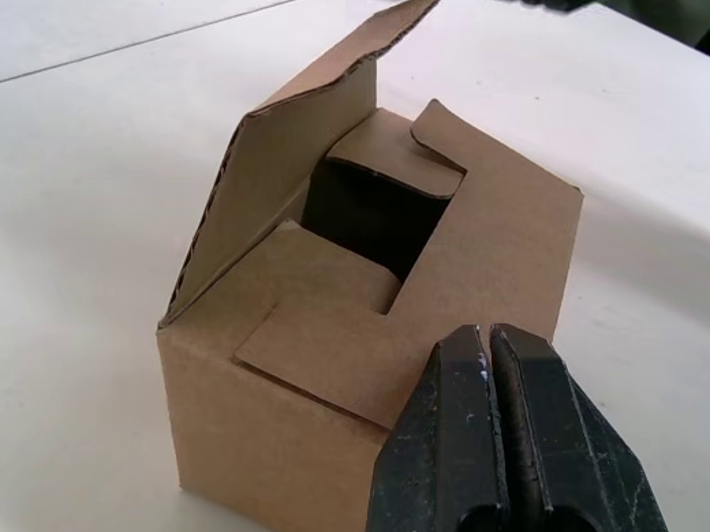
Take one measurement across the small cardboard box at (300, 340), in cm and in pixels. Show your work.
Actual size ≈ 12.3 cm
Opposite edges: (180, 481), (478, 131)
Apparent size = sqrt((478 - 180)^2 + (481 - 131)^2) = 460 px
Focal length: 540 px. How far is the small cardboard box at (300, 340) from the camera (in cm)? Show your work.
Depth = focal length * actual size / apparent size = 540 * 12.3 / 460 = 14.4 cm
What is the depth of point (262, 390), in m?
0.09
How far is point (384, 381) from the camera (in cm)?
9.5
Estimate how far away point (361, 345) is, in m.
0.10
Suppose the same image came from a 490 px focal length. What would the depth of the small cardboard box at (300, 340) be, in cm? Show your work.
Depth = focal length * actual size / apparent size = 490 * 12.3 / 460 = 13.1 cm
